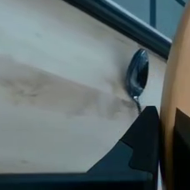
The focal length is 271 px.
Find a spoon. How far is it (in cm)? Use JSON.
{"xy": [137, 75], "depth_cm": 36.3}
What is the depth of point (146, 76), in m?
0.38
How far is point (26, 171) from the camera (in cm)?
24.3
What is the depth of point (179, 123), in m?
0.09
